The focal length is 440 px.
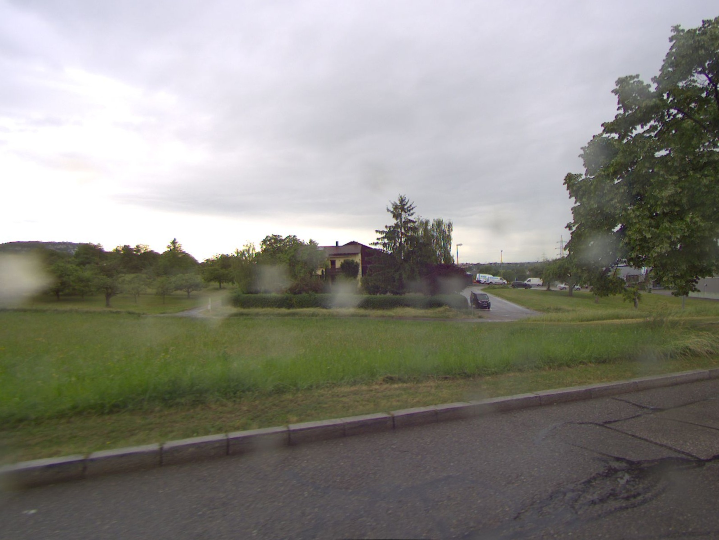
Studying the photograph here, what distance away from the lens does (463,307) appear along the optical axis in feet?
162

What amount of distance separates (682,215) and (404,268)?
45668 mm

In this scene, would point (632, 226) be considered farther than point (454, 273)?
No

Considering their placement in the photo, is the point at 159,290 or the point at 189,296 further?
the point at 189,296

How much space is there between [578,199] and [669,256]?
3833mm

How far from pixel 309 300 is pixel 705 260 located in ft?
157

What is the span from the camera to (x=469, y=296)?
47606mm

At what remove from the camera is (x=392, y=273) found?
55.8m

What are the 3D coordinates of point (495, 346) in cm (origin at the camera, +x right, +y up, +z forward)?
(238, -129, 758)

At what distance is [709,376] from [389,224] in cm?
5198

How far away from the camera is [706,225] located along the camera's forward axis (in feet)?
33.6

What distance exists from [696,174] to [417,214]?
2166 inches

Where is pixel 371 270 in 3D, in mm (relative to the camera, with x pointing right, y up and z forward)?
(1776, -65, 61143)

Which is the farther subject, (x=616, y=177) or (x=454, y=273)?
(x=454, y=273)

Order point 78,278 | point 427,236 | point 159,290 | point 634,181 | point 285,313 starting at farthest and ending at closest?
point 78,278 > point 159,290 > point 427,236 > point 285,313 > point 634,181

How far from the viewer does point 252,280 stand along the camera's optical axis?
61.3 metres

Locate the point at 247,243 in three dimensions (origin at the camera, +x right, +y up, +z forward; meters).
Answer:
(-15.14, 3.47, 61.36)

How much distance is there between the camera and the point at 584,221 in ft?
44.4

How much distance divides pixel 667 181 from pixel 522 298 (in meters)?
55.0

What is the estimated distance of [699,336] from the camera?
868 centimetres

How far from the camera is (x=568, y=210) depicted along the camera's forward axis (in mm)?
15787

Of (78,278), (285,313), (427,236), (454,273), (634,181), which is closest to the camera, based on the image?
(634,181)

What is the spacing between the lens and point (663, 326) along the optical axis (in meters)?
10.3
